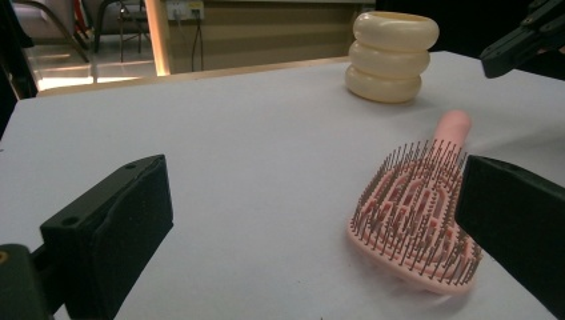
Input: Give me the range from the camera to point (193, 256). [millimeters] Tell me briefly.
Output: Maybe 172 mm.
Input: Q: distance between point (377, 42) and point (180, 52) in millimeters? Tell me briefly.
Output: Around 1357 mm, point to point.
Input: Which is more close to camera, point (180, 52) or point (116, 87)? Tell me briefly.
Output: I'd say point (116, 87).
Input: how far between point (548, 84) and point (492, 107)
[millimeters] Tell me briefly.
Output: Estimated: 195 mm.
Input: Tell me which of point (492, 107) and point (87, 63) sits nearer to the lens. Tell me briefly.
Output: Point (492, 107) is closer to the camera.
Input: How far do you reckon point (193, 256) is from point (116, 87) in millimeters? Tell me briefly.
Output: I'd say 340 mm.
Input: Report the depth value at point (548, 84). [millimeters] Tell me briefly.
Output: Around 490 mm.
